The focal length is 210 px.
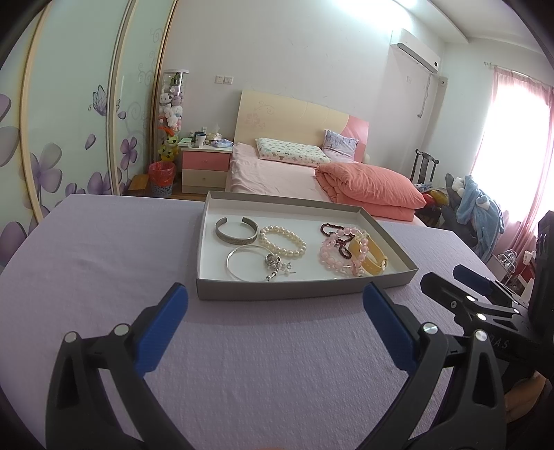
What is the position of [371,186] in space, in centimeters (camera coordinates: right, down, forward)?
(56.6, -23.3, 116.5)

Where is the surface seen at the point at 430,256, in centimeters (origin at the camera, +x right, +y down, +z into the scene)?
(36.2, 7.2, 40.0)

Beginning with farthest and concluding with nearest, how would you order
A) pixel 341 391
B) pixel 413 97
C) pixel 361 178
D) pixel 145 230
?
pixel 413 97 > pixel 361 178 > pixel 145 230 > pixel 341 391

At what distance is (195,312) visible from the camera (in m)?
0.199

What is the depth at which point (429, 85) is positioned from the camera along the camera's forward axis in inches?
76.18

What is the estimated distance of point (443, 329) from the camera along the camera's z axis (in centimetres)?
22.3

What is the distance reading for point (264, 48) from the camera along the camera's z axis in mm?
1555

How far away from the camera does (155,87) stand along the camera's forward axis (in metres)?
1.482

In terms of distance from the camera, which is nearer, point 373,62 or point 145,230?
point 145,230

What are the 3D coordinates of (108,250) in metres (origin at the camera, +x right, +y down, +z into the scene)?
(-0.235, 0.035, 0.230)

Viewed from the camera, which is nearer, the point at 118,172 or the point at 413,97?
the point at 118,172

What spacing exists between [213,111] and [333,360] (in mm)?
2188

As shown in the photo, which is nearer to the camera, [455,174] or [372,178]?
[372,178]

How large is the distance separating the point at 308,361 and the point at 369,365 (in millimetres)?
71

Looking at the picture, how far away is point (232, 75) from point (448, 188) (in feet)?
7.953

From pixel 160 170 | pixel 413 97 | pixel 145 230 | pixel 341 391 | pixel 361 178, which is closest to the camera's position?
pixel 341 391

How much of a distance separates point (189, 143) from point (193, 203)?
160.9cm

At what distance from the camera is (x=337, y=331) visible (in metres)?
0.214

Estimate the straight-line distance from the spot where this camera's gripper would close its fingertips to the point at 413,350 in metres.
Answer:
0.091

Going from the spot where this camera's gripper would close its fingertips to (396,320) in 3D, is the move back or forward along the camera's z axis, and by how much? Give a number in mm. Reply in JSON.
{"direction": "back", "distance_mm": 58}

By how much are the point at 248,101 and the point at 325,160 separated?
94.1cm

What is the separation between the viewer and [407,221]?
132.2 centimetres

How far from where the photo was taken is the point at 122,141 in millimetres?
1190

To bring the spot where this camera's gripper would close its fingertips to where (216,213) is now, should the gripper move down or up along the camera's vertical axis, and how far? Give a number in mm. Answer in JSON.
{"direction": "up", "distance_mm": 56}

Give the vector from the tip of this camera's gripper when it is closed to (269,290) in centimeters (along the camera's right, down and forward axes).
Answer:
(-0.6, 3.5, 9.0)

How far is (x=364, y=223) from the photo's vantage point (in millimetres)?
431

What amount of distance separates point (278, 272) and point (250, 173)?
1234mm
